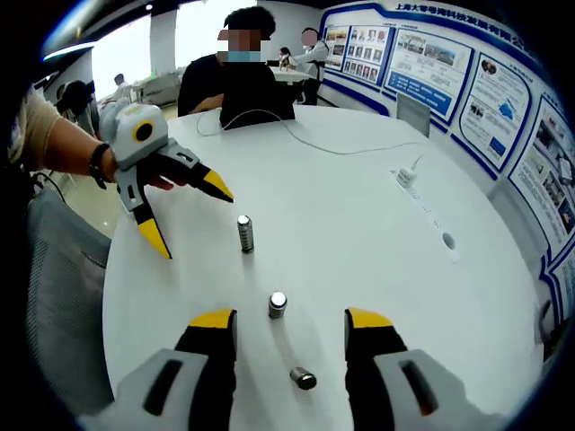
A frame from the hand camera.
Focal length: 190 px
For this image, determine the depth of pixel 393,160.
Around 17.7 in.

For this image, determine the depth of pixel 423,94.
Around 55.4 in.

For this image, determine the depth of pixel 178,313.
Around 6.5 in.

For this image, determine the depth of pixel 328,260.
Around 9.2 in.

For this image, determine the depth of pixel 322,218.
Around 11.0 in.

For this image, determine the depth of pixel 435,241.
Around 10.9 in.

